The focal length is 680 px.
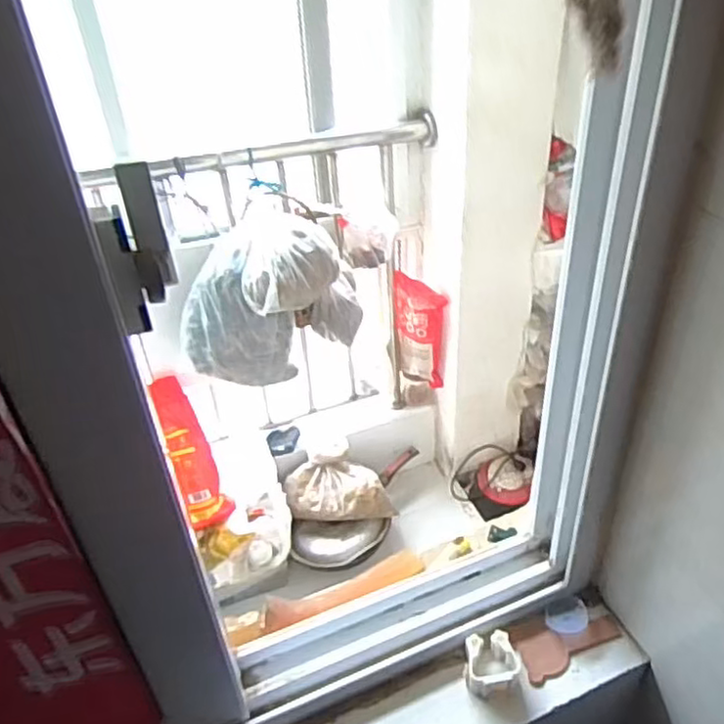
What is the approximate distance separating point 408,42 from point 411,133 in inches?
8.38

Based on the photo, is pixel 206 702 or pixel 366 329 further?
pixel 366 329

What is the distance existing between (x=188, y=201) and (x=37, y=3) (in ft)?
1.45

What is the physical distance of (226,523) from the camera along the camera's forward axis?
6.189 ft

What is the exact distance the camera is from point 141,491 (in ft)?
1.46

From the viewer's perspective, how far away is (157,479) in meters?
0.44

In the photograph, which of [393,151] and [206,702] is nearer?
[206,702]

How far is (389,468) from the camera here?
2.18m

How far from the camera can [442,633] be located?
2.305ft

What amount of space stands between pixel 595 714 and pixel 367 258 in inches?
46.94

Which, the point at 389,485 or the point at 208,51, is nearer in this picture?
the point at 208,51

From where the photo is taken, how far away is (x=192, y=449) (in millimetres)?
1836

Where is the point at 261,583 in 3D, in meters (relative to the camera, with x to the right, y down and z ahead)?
(-0.258, 0.597, 1.886)

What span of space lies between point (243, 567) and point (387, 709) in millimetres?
1275

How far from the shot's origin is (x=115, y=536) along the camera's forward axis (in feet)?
1.53

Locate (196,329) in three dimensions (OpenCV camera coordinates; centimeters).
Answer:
(-35.7, -7.3, 157.1)

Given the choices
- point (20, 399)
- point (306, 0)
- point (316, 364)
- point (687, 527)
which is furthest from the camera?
point (316, 364)

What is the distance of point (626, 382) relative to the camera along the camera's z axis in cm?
54.5

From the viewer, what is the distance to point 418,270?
79.06 inches

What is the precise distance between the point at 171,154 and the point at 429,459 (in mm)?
1241

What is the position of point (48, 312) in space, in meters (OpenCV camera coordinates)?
(-0.156, -0.025, 0.367)

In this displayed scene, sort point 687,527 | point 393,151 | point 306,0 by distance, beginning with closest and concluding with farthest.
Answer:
point 687,527 < point 306,0 < point 393,151

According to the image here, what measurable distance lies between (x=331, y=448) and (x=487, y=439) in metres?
0.51
